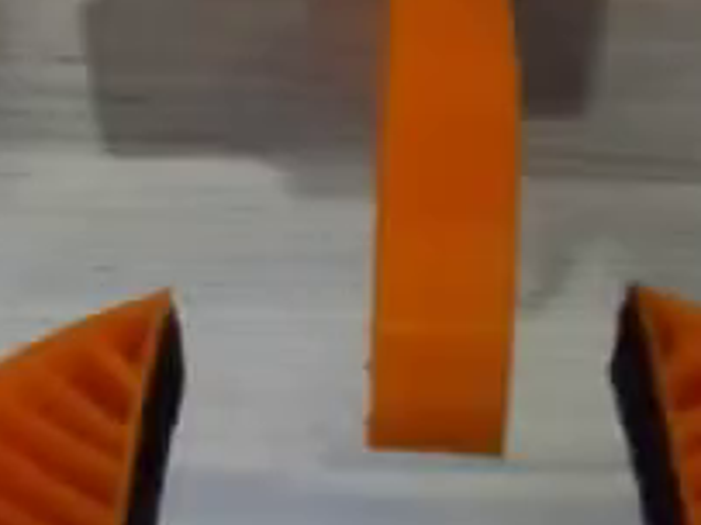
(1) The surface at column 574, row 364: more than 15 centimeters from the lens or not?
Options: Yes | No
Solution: Yes
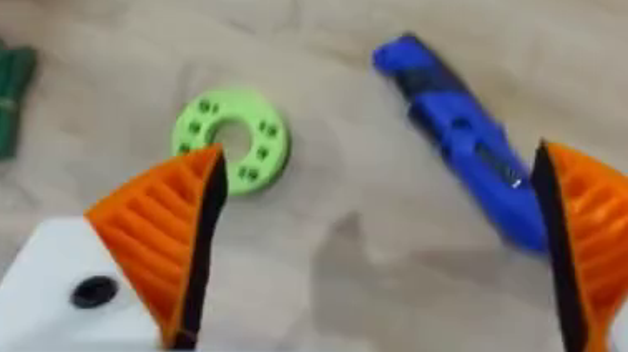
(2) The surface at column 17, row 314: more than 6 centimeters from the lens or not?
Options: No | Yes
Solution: Yes
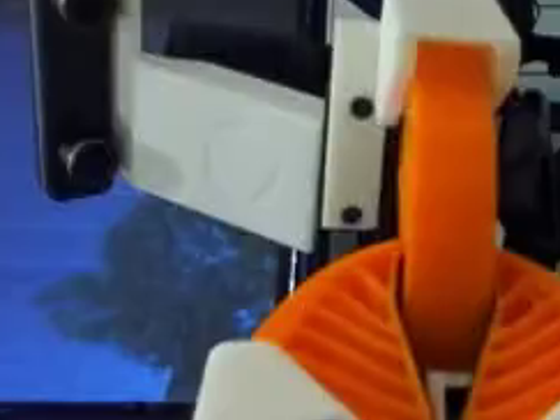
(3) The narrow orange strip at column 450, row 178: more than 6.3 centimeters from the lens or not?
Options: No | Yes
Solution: Yes
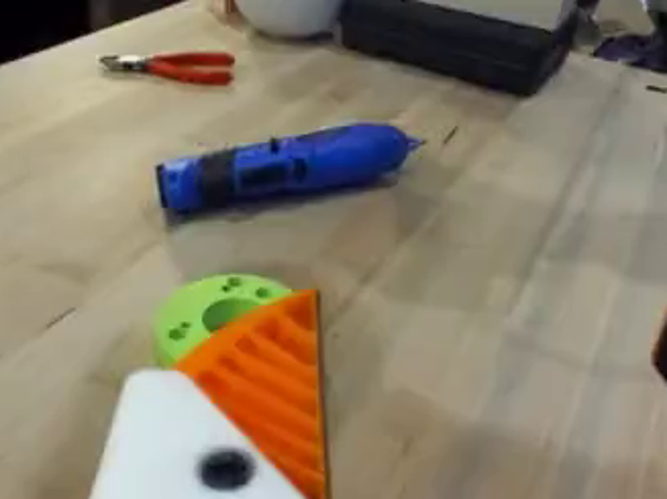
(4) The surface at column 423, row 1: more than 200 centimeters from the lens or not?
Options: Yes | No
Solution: No
